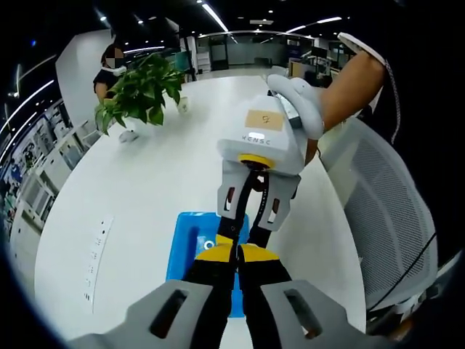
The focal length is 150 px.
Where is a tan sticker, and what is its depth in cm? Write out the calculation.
Position in the image: (259, 119)
Endpoints: (246, 117), (283, 122)
Size in the image = sqrt((283 - 246)^2 + (122 - 117)^2) = 37 px
True size ≈ 2.4 cm
Distance from the camera = focal length * true size / size in the image = 150 * 2.4 / 37 = 9.7 cm
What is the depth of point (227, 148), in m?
0.105
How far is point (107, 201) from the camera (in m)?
0.341
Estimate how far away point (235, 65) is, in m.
5.093
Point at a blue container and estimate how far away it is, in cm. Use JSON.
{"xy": [196, 229], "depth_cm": 27.7}
